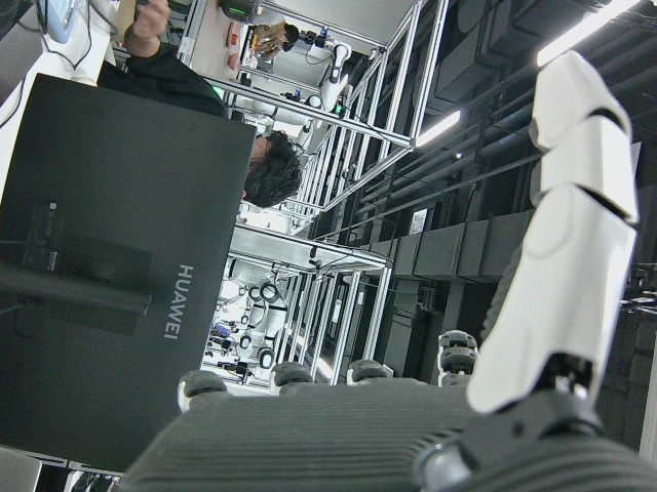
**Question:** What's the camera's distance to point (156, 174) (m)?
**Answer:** Point (156, 174) is at a depth of 0.661 m.

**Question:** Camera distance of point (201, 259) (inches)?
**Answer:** From the viewpoint of this photo, point (201, 259) is 26.3 in away.

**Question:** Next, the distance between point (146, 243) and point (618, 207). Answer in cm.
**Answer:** The actual distance between point (146, 243) and point (618, 207) is close to 61.8 cm.

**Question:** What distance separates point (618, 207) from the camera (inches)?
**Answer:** The depth of point (618, 207) is 5.9 in.

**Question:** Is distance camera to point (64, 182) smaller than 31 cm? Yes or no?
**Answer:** No

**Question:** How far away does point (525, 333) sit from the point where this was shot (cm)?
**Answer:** Relative to the camera, point (525, 333) sits at a depth of 10.2 cm.

